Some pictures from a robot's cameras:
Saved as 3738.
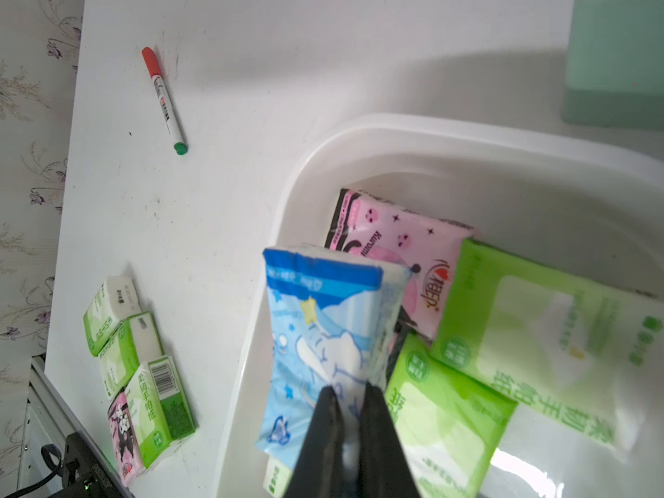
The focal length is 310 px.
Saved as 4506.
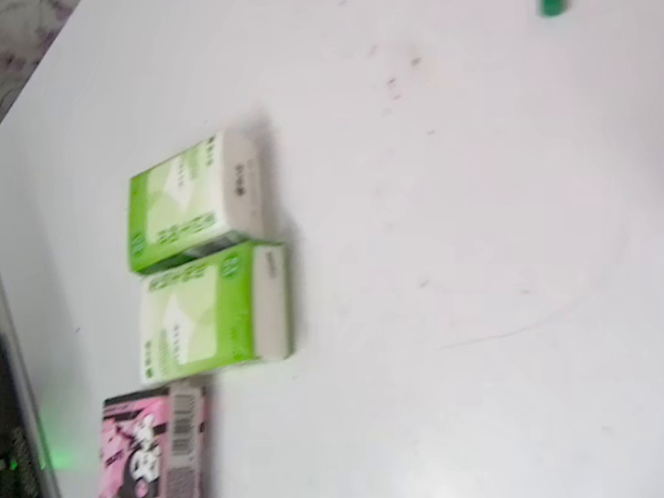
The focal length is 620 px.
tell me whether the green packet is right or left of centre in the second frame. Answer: Left.
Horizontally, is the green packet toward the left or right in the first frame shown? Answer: Right.
